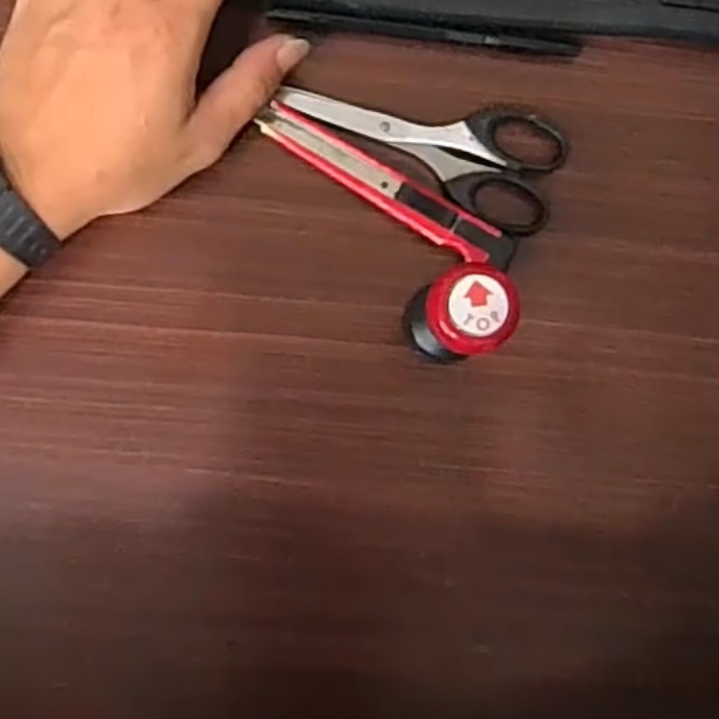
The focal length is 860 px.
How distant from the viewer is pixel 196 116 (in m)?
0.36

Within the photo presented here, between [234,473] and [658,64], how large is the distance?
27.4cm

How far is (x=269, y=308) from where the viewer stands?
390 millimetres

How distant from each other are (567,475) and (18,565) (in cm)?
24.8

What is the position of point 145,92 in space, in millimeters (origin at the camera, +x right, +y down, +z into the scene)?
(-85, -107, 340)

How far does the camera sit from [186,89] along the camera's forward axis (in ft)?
1.15

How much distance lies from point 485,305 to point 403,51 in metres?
0.15

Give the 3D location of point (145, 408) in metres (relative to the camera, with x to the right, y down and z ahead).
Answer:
(-0.095, 0.021, 0.384)

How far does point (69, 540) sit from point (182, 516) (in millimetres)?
49

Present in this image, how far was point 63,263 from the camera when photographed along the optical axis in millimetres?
382

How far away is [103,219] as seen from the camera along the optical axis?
1.257 ft

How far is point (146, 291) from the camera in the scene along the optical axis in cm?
38.4

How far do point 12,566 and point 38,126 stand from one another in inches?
7.28

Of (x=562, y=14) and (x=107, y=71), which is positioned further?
(x=562, y=14)

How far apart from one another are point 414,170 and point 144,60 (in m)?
0.13

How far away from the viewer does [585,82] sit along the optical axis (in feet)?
1.31

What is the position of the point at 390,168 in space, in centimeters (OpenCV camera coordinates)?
(1.4, -8.7, 39.0)

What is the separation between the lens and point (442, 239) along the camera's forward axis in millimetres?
390

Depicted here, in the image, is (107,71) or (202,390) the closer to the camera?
(107,71)

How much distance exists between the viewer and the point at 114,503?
1.252 ft

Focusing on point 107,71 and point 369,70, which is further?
point 369,70
